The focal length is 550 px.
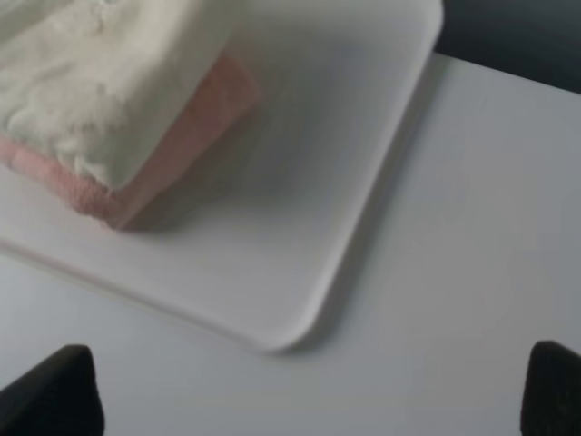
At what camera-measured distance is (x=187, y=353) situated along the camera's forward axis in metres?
0.333

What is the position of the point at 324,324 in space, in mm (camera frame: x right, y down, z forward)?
(22, 61, 328)

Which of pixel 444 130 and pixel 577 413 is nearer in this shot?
pixel 577 413

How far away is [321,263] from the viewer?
0.333 m

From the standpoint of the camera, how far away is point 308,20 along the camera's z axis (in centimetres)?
35.5

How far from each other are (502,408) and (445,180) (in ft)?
0.444

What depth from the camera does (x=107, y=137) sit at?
0.264m

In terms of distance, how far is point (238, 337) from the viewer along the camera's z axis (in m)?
0.331

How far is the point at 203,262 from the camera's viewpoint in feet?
1.114

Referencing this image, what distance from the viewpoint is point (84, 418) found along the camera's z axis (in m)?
0.111

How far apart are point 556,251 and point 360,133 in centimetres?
13.4

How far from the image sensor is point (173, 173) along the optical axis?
0.320 metres

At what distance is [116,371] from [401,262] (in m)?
0.185

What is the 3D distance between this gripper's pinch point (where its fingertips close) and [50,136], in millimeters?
202

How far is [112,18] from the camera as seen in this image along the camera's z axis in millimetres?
295

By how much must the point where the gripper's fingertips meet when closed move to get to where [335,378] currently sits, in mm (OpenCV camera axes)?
(23, 61, 204)

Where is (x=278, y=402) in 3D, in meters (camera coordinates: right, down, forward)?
(-0.006, 0.106, 0.324)

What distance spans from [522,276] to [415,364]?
0.081m

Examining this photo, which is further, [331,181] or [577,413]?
[331,181]

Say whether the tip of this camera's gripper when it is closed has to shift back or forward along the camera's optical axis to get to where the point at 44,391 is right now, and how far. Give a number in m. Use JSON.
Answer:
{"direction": "back", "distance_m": 0.024}

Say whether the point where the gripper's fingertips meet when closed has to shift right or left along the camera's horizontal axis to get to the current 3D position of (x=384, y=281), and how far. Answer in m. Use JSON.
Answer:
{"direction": "right", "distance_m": 0.053}

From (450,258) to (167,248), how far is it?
0.569ft

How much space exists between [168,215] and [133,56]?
0.105m

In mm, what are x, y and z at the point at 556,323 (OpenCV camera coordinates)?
(155, 58, 318)
